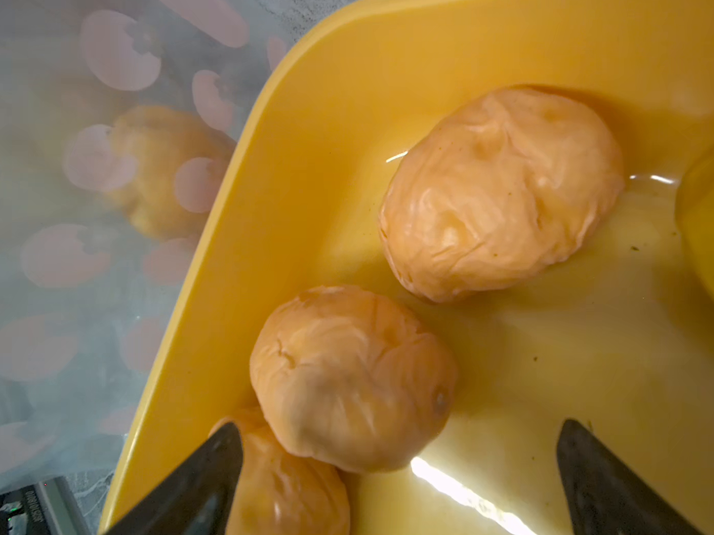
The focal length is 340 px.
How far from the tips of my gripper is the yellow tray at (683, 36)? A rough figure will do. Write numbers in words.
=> One hundred twenty millimetres.
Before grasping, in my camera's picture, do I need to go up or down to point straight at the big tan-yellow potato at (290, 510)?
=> Down.
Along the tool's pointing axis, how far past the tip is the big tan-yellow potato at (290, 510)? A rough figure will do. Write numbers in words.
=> Nine millimetres.
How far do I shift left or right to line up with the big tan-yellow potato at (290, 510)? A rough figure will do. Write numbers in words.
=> Left: forty-one millimetres.
